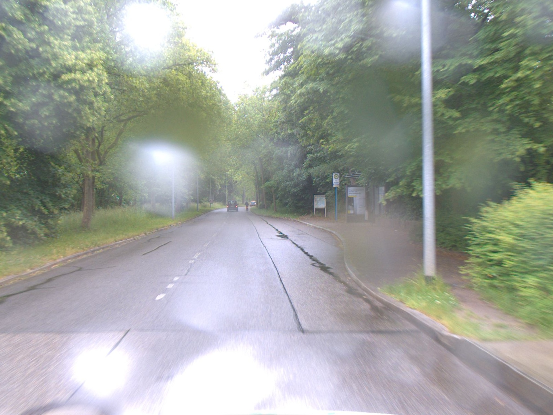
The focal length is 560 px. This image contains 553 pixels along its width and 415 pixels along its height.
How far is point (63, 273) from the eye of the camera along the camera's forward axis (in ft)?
43.0

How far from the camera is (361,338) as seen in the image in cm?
660

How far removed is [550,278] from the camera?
6.71 metres

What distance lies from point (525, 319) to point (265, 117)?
2165 inches

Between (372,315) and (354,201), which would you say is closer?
(372,315)

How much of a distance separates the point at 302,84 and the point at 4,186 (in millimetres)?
9977

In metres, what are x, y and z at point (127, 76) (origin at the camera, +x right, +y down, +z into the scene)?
(-5.82, -4.85, 21.60)

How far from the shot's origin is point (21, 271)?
1225cm

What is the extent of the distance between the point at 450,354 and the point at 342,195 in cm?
3709

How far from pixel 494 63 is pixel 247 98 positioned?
179ft

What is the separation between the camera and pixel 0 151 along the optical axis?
52.5ft

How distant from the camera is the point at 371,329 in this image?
7148 millimetres

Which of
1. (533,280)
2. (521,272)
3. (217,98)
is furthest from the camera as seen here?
(217,98)

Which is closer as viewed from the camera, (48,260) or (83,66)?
(48,260)

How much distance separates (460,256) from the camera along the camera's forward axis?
1468 centimetres

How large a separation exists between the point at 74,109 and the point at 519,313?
13.5 m

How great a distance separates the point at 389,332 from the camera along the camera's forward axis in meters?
7.02

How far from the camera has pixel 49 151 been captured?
18857 millimetres

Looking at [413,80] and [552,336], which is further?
[413,80]

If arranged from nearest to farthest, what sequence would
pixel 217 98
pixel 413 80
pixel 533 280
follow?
pixel 533 280
pixel 413 80
pixel 217 98

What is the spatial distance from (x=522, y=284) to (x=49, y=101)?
13745 millimetres

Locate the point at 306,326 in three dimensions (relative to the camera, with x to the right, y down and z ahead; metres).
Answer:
(0.39, 1.47, 7.22)

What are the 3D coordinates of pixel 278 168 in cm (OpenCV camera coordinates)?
(21, -393, 5912)
